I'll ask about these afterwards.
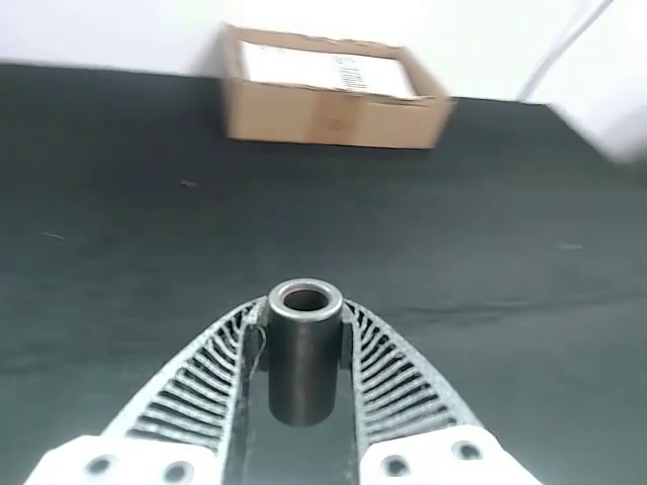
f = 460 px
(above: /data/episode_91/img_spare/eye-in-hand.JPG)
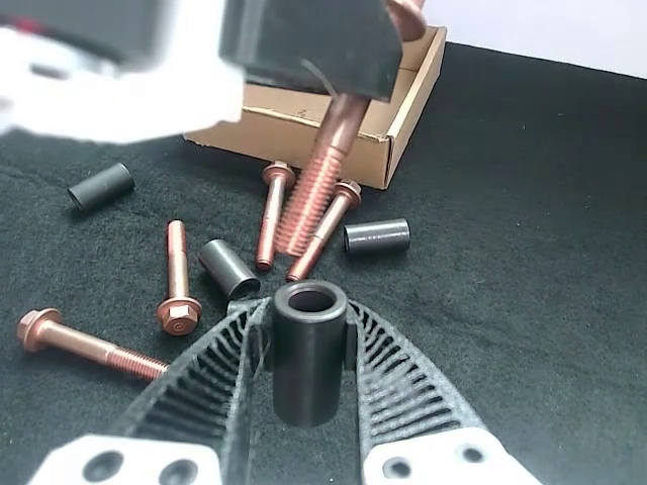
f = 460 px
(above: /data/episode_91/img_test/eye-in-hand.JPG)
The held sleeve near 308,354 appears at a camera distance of 115mm.
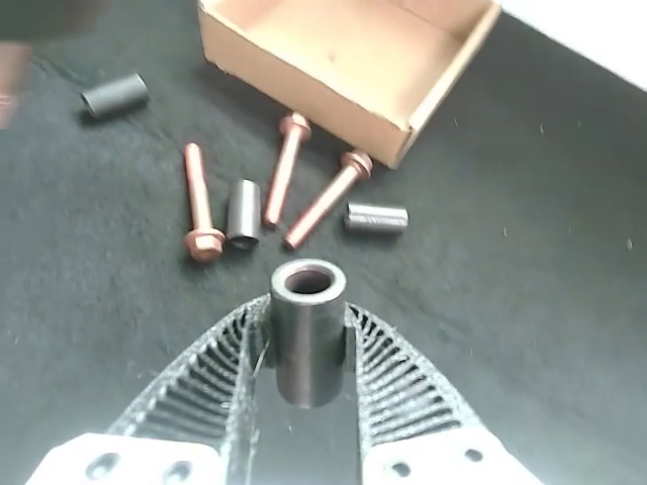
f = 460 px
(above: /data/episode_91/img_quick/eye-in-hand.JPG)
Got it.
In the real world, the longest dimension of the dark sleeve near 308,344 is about 42mm.
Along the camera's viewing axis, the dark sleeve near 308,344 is 116mm out.
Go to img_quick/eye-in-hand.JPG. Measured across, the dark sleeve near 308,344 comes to 20mm.
